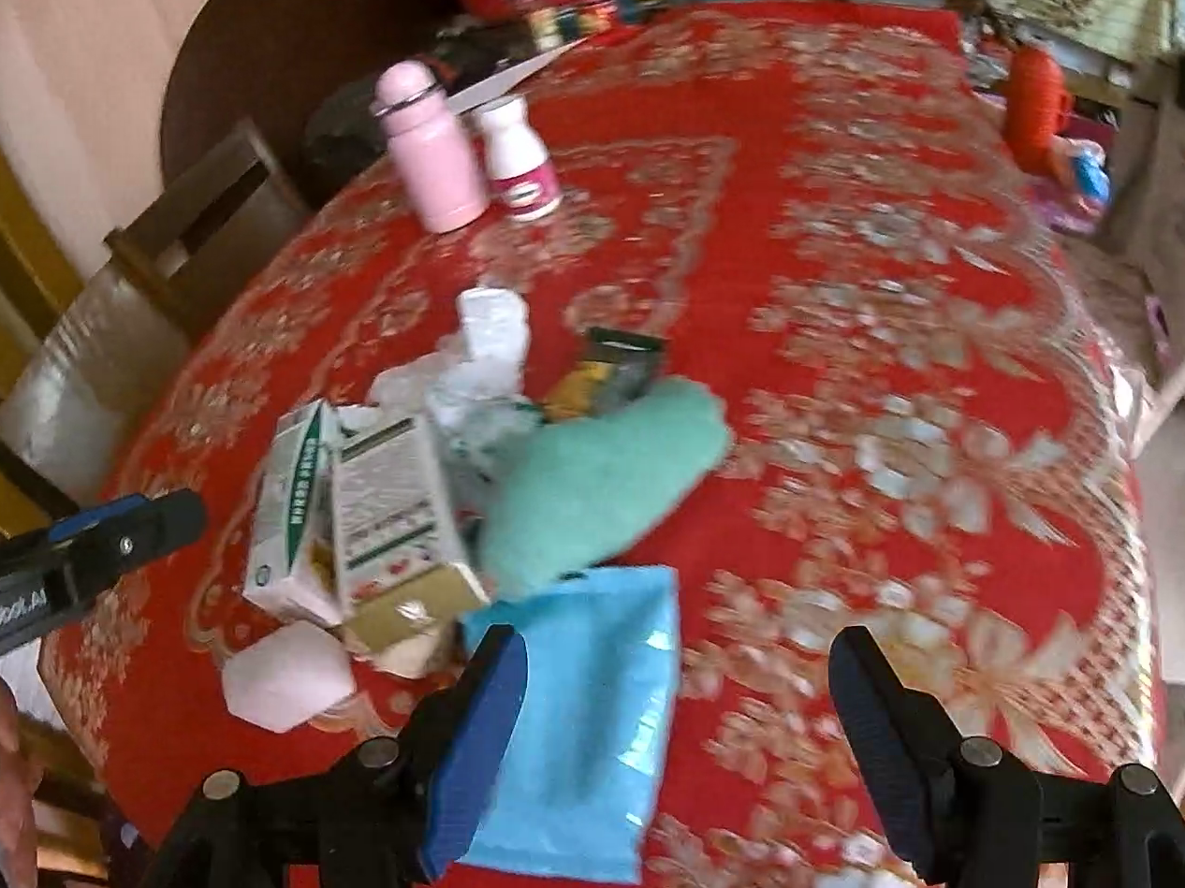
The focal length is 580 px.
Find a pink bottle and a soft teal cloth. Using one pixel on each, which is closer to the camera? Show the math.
Pink bottle: pixel (431, 153), depth ≈ 39.9 cm
Soft teal cloth: pixel (588, 483), depth ≈ 22.1 cm
Depths: 22.1 < 39.9
Closer: soft teal cloth
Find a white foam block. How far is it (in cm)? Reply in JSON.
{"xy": [291, 674], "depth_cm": 20.5}
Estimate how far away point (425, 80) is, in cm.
35.7
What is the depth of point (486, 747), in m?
0.090
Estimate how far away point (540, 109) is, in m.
0.642
